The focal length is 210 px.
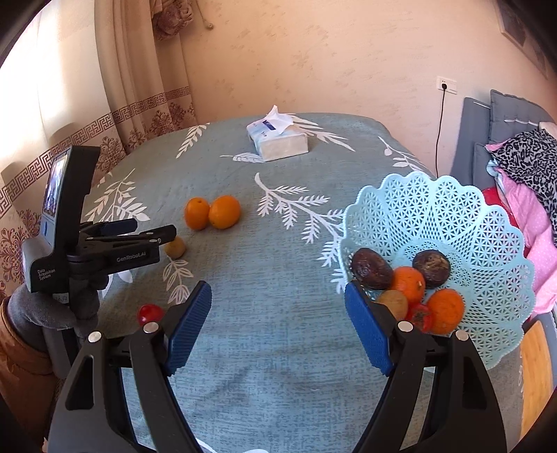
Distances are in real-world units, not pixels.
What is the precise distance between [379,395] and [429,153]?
4.904 ft

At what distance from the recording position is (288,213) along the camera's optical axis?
0.894 feet

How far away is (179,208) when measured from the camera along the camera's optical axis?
310 mm

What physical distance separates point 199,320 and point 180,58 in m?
1.26

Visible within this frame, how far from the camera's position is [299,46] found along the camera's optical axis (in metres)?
0.79

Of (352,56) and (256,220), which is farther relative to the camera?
(352,56)

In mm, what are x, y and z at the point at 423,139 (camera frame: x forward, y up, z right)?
(1039, 564, 935)

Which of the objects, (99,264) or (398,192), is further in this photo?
(398,192)

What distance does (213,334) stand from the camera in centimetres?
16.4

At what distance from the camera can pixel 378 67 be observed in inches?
31.87

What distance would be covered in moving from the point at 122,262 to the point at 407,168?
0.42m

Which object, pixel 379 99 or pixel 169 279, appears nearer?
pixel 169 279

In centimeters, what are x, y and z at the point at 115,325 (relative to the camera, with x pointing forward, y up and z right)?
(16.8, -10.6, -17.5)

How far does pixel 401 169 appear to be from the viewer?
0.31m

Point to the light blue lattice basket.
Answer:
(470, 216)

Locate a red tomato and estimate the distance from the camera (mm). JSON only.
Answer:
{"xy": [149, 313], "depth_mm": 160}

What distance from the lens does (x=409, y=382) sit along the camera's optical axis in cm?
4.3

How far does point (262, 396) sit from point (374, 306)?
11.0 centimetres

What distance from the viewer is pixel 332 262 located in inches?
8.29

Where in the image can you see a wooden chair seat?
[536, 369]
